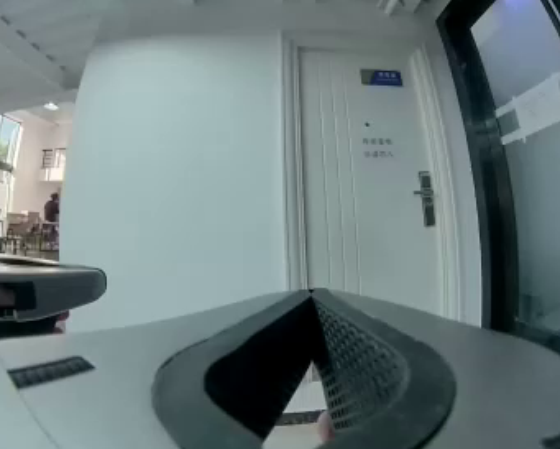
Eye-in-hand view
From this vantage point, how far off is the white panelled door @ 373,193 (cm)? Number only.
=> 134.4
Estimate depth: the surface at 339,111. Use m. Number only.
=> 1.328
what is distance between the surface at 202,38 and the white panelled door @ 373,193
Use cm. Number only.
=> 145.1
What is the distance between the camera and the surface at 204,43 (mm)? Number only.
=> 1283
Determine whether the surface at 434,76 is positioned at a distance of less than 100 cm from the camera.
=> no
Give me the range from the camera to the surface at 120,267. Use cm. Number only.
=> 131.3
